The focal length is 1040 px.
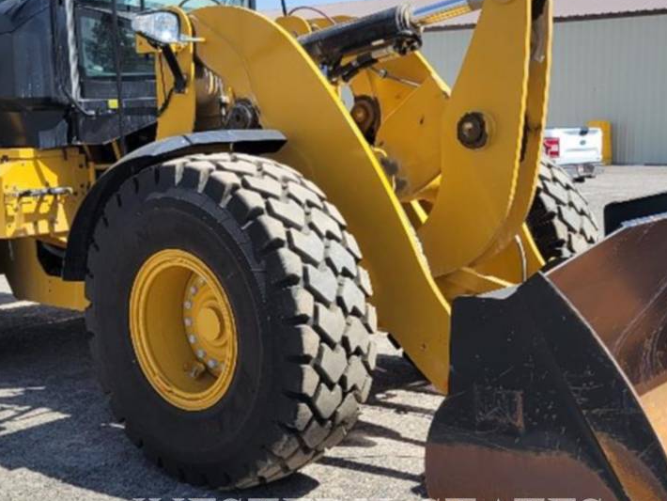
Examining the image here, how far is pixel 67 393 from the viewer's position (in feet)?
18.0

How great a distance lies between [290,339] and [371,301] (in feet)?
1.60

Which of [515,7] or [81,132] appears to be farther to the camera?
[81,132]

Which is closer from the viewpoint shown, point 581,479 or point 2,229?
point 581,479

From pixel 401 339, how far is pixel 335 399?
1.78ft

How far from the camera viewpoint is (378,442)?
4506 mm

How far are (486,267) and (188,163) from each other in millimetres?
1509

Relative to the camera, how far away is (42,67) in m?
5.40

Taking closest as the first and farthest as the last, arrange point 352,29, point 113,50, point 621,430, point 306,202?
point 621,430 → point 306,202 → point 352,29 → point 113,50

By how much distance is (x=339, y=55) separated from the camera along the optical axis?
4.64m

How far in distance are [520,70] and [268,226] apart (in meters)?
1.11

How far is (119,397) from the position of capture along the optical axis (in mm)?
4264

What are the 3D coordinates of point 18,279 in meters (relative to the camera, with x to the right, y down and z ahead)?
(-1.79, 0.17, 5.91)

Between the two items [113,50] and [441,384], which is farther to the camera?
[113,50]

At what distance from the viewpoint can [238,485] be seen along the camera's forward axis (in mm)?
3829

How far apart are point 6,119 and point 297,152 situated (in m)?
2.26

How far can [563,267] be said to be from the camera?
324cm

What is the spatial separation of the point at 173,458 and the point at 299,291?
3.14ft

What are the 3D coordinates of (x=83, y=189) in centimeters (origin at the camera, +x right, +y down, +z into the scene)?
(-135, -33, 561)

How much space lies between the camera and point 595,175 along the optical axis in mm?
18779

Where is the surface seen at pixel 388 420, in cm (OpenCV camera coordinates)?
(26, 79, 482)

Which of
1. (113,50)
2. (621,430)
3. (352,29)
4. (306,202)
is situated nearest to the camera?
(621,430)

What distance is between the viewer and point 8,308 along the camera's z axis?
8.03 m
